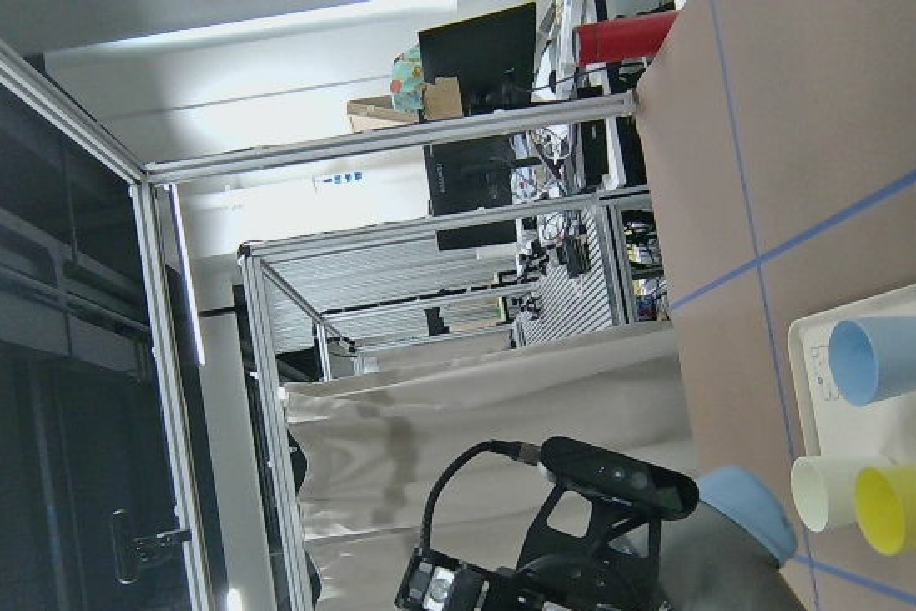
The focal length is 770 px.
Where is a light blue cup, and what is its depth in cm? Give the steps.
Position in the image: (885, 358)
Edges: (891, 316), (895, 394)
Apparent size = √((895 - 891)² + (394 - 316)²) = 78 px
Physical size ≈ 6.7 cm
Depth = focal length × physical size / apparent size = 770 × 6.7 / 78 = 66.1 cm
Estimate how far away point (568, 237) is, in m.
2.272
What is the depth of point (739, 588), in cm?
46.6
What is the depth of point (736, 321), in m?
1.119
